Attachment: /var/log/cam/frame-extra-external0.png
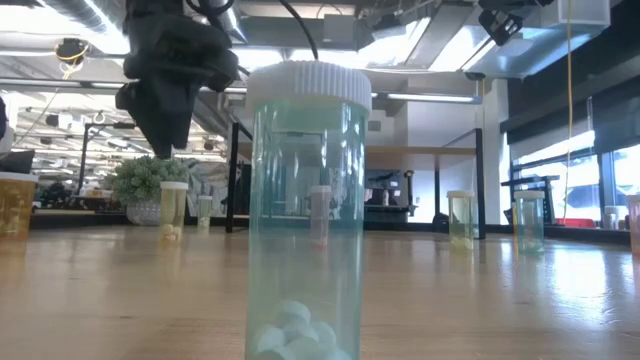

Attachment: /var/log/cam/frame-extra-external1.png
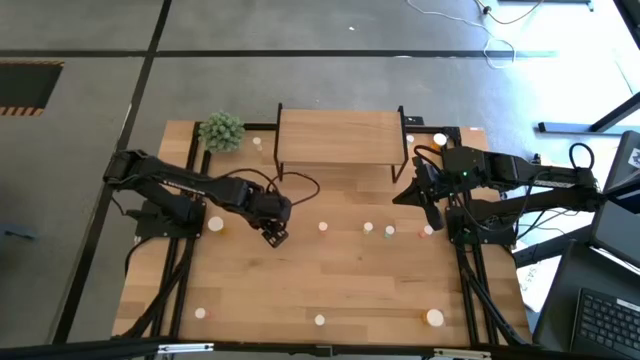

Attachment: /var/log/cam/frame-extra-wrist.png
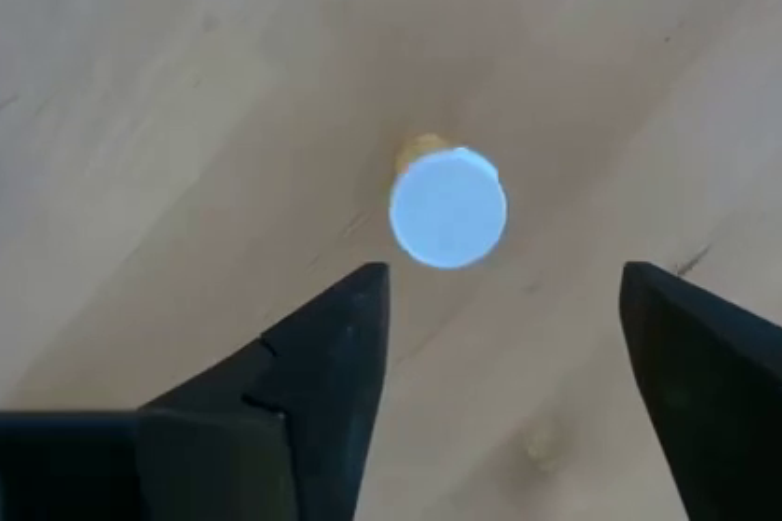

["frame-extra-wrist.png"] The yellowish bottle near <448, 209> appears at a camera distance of six inches.
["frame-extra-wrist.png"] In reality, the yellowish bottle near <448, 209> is one inch wide.
